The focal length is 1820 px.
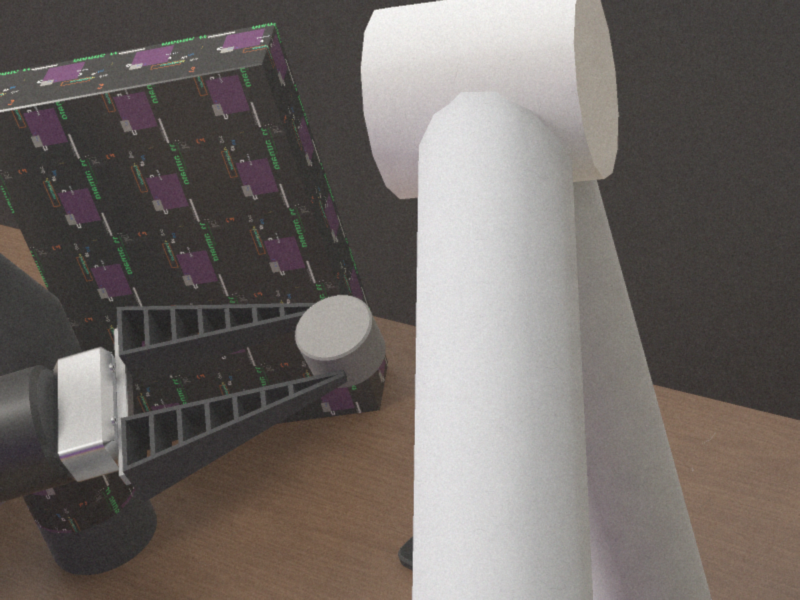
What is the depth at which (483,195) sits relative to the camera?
509mm

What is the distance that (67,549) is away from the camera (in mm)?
1221

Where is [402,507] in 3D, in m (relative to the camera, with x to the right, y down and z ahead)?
(0.002, 0.137, 1.206)

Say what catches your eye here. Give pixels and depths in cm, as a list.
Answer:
- cylinder (341, 339): 89.8 cm

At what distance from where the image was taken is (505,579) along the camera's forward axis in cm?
44.0

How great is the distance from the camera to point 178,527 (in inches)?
49.14

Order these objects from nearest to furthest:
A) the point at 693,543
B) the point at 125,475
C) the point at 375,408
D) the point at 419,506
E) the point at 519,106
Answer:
the point at 419,506 → the point at 519,106 → the point at 693,543 → the point at 125,475 → the point at 375,408

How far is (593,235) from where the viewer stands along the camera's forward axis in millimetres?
584

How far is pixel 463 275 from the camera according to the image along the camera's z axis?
19.48 inches

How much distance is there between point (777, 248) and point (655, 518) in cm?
87.7

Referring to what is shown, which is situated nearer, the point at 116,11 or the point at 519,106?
the point at 519,106

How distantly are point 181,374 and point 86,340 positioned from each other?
0.07 meters

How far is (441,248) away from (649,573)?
232 millimetres

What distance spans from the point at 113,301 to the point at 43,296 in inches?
4.61

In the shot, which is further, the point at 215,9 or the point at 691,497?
the point at 215,9

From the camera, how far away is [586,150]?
53.3cm

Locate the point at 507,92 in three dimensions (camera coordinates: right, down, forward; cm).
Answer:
(3.1, -6.0, 52.9)

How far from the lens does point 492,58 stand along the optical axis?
0.53m
